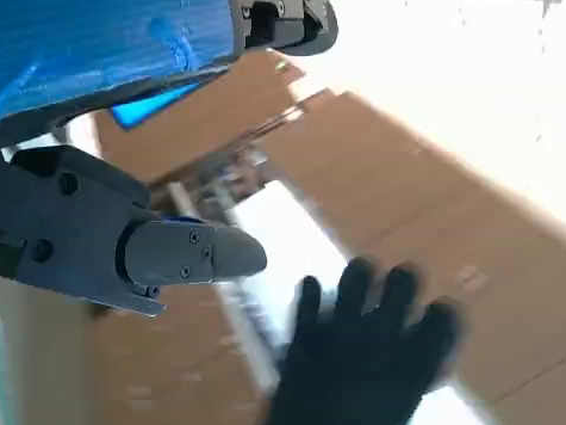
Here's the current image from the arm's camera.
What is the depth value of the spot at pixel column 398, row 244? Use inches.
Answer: About 108.9 in.
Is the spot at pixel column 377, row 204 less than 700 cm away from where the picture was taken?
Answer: Yes.
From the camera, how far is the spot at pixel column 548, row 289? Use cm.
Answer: About 241.6 cm.
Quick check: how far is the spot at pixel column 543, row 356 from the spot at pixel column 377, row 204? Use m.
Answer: About 1.216 m.
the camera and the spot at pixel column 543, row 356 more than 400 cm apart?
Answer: No.
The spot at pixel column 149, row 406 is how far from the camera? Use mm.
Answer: About 2309 mm.
